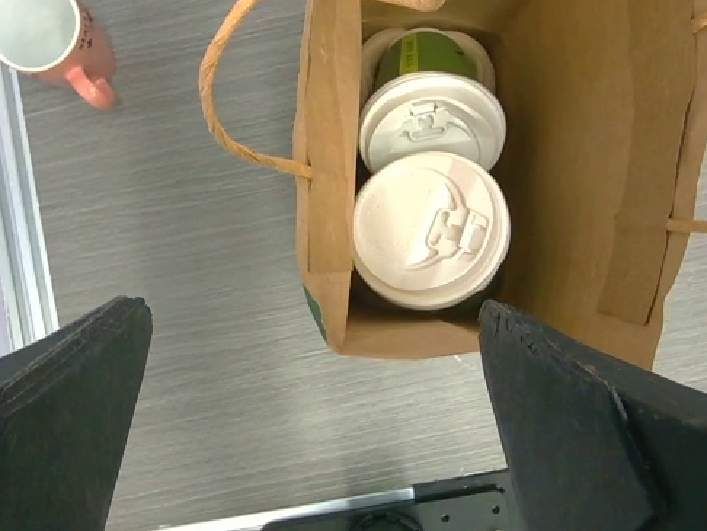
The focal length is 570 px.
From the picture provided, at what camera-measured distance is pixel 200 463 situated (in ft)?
1.541

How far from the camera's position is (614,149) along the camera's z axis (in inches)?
10.03

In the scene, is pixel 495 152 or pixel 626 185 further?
pixel 495 152

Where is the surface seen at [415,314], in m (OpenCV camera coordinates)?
(0.033, 0.027, 0.317)

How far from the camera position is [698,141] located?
20.5 centimetres

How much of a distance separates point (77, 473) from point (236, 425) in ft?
1.244

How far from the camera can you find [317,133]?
0.707 ft

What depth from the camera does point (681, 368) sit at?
46.5 cm

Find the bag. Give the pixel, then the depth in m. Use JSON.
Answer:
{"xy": [586, 104], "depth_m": 0.284}

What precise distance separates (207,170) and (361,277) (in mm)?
214

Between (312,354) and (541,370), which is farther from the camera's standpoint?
(312,354)

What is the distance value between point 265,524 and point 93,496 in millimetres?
393

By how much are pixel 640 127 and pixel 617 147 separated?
0.018 metres

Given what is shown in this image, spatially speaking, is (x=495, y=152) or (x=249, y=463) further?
(x=249, y=463)

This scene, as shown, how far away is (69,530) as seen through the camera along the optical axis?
0.330 ft

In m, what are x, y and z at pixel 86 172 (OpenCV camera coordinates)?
(-0.226, -0.078, 0.467)

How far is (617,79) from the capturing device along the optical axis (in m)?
0.254

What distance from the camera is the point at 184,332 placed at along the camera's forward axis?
46.8 centimetres
